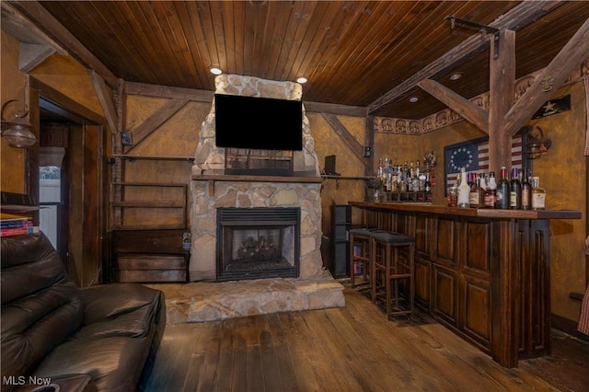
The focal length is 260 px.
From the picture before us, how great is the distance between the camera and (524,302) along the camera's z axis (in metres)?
2.02

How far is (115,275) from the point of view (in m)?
3.25

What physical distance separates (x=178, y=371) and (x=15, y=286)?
113 cm

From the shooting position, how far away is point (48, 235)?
3.11 meters

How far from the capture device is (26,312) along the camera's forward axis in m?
1.32

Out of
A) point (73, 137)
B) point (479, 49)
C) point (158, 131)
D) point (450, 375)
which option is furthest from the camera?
point (158, 131)

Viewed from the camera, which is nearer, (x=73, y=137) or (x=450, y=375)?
(x=450, y=375)

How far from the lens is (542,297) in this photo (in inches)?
81.5

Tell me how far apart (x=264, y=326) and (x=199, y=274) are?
1.10m

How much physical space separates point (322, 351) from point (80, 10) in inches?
133

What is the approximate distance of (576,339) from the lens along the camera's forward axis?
2410 millimetres

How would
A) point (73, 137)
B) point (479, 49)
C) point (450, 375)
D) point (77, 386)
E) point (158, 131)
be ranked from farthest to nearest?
point (158, 131), point (73, 137), point (479, 49), point (450, 375), point (77, 386)

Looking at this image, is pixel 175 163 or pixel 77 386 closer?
pixel 77 386

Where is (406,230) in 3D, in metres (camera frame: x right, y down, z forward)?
(1.34, 0.41, 3.15)

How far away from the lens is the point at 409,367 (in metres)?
1.94

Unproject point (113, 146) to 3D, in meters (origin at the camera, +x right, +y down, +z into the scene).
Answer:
(-2.44, -0.66, 3.53)

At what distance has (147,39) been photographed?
8.15ft

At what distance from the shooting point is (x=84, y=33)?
7.91ft

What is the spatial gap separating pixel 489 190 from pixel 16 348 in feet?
9.88

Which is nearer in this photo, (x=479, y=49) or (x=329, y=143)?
(x=479, y=49)

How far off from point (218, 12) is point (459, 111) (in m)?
2.44

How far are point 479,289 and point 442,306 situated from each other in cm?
52

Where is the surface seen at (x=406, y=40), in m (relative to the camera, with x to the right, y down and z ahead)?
(1.05, -1.46, 2.47)
